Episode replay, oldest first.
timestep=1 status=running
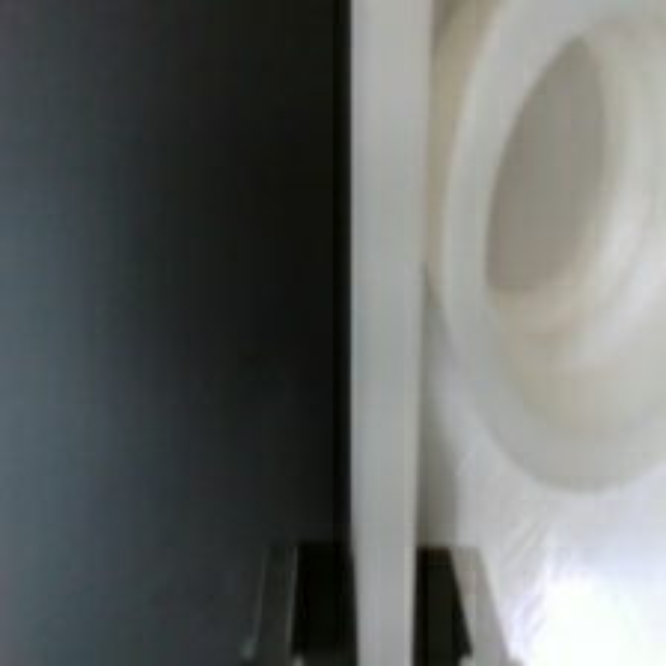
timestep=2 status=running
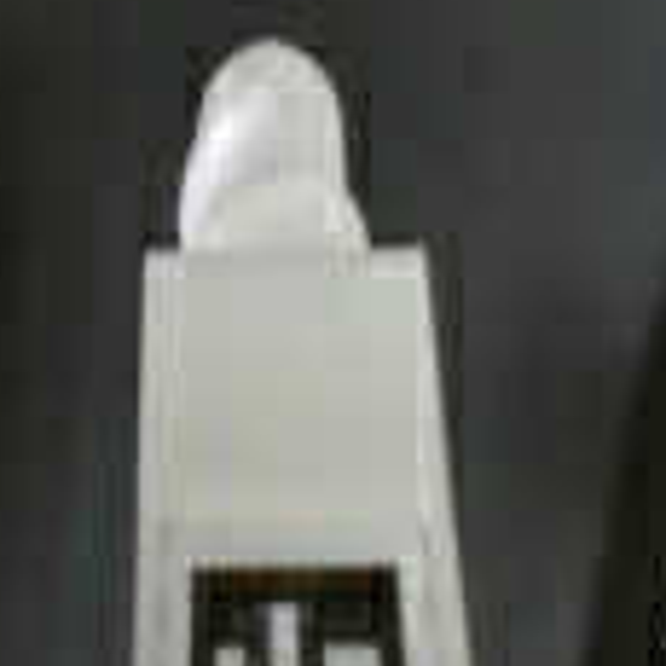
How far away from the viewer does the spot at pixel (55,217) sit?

0.212 metres

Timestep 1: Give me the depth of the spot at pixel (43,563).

0.108 metres

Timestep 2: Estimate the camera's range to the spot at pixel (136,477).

0.219 metres

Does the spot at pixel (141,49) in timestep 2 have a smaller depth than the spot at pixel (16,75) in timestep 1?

no

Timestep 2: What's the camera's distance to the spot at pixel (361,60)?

0.219 metres

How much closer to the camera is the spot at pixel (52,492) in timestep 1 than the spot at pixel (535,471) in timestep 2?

0.125 metres

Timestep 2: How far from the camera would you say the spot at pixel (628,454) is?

0.232 metres

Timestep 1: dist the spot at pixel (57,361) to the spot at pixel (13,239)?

0.016 metres

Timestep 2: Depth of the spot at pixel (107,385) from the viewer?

0.216 metres

